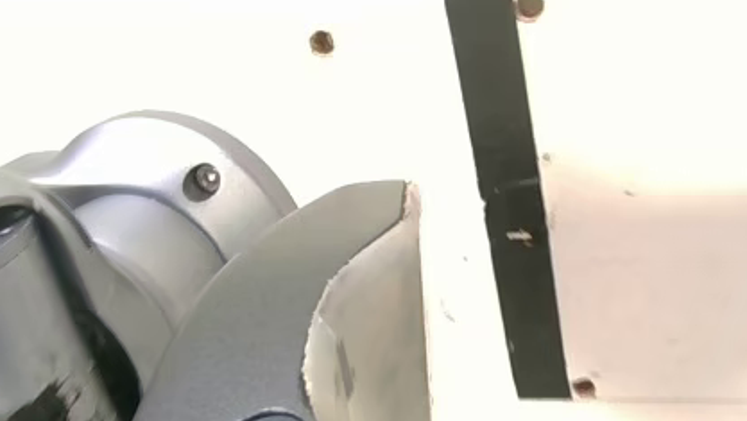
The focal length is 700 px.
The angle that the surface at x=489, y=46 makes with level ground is 0°.
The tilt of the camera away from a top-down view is 31°.
